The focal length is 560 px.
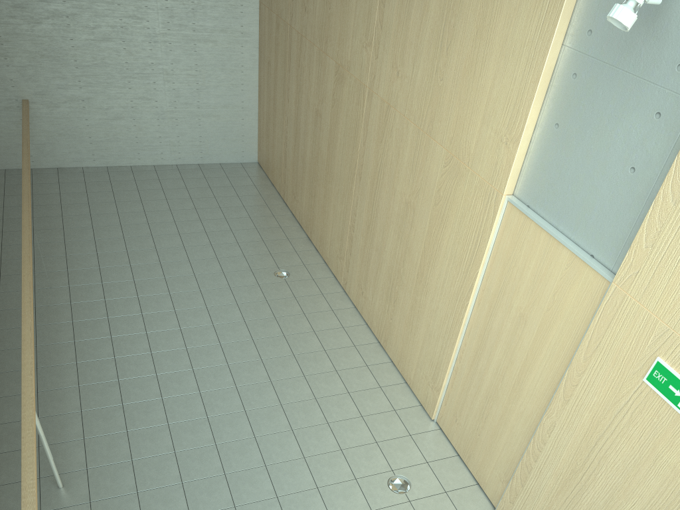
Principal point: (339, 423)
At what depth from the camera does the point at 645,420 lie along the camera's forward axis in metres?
2.91

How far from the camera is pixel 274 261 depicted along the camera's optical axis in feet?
22.0

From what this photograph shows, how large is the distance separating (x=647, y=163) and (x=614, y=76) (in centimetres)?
49

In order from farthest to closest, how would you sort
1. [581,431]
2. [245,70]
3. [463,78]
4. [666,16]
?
[245,70] > [463,78] > [581,431] > [666,16]

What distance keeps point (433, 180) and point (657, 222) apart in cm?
207

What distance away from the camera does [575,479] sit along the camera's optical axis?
3.47 metres

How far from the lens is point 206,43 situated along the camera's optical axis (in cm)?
746

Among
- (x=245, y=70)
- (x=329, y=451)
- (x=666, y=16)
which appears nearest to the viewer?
(x=666, y=16)

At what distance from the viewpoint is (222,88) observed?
311 inches

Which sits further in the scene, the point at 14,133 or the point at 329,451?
the point at 14,133

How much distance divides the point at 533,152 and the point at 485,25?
874 millimetres

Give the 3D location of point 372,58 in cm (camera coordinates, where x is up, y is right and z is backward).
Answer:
(315, 28, -485)

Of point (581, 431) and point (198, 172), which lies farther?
point (198, 172)

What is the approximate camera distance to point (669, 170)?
2624mm

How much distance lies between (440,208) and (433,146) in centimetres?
46

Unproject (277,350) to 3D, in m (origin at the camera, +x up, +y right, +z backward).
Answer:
(0.71, -0.61, -5.50)

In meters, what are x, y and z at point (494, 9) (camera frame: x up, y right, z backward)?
(2.49, 0.93, -3.39)

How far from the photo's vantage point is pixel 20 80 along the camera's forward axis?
703 centimetres

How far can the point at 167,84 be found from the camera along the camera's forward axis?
762 cm

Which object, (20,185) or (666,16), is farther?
(20,185)

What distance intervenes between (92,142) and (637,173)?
7466mm

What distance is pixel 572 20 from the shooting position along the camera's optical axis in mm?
2974

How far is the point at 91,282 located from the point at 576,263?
4878mm
